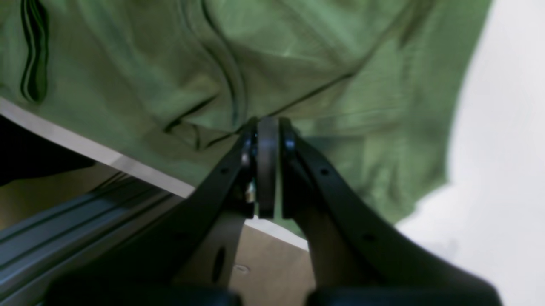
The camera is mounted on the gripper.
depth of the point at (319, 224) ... 0.074 meters
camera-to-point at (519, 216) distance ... 0.127 meters
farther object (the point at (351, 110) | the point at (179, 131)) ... the point at (179, 131)
